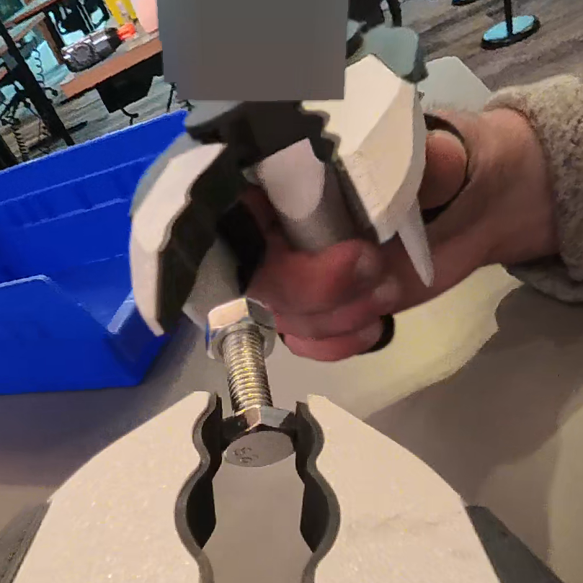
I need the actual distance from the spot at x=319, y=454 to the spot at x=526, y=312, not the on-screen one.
257mm

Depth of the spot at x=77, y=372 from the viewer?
402mm

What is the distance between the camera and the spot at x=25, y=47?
4973mm

